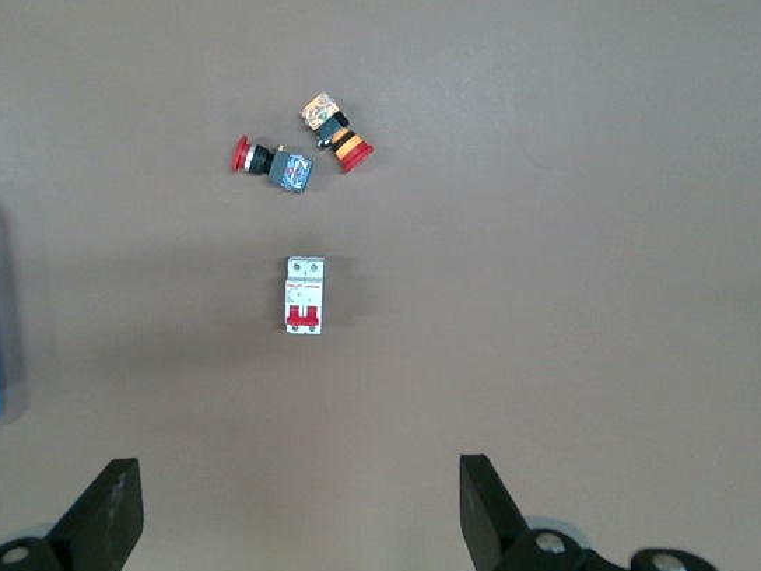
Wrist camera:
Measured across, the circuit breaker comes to 37 mm.
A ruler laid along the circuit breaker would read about 76 mm.
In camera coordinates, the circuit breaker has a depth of 529 mm.
